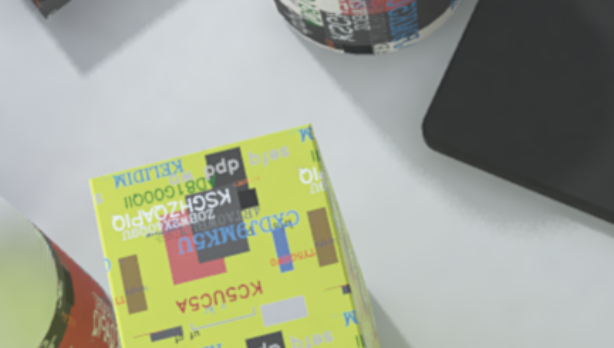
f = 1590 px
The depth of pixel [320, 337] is 16 inches.
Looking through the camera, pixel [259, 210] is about 17 inches away.
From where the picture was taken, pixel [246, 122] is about 26 inches away.
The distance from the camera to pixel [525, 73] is 25 inches.
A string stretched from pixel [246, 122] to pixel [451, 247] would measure 4 inches.
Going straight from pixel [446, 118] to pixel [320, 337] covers 9 inches.
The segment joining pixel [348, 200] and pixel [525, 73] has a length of 3 inches.
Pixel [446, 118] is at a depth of 25 inches.
